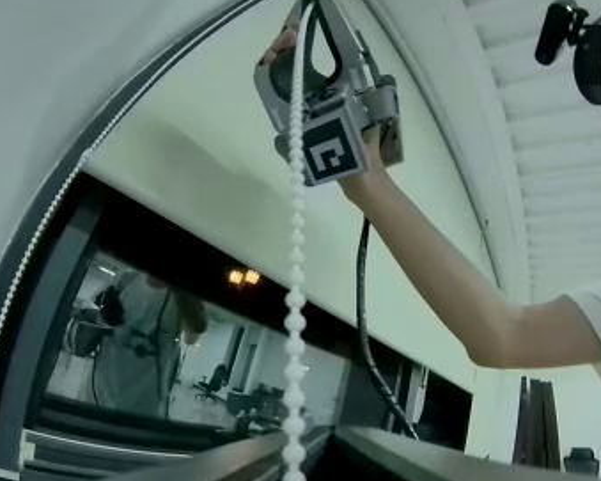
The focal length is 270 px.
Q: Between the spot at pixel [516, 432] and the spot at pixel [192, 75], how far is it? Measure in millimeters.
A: Approx. 3108 mm
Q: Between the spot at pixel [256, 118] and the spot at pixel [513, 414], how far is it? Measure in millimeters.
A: Approx. 2931 mm
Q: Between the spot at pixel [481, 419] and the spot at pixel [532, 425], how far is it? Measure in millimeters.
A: Approx. 1395 mm
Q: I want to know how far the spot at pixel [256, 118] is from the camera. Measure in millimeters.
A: Approx. 372 mm
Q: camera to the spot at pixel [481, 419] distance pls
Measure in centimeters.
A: Approx. 106.0 cm
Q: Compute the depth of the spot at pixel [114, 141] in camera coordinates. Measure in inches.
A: Approx. 9.6 in
